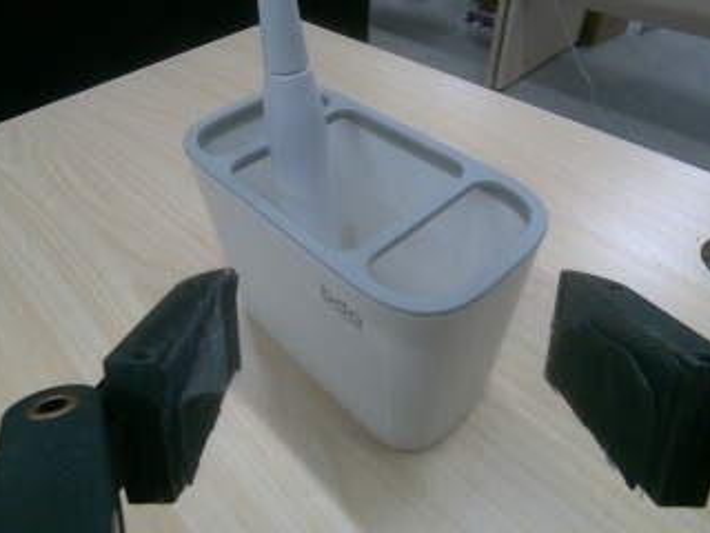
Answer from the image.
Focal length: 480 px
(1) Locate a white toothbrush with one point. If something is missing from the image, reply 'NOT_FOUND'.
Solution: (296, 123)
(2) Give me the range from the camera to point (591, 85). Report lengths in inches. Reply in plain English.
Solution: Depth: 70 in.
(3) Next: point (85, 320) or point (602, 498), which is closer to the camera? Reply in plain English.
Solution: Looks like point (602, 498).
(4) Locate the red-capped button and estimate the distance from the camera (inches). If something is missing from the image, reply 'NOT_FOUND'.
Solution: NOT_FOUND
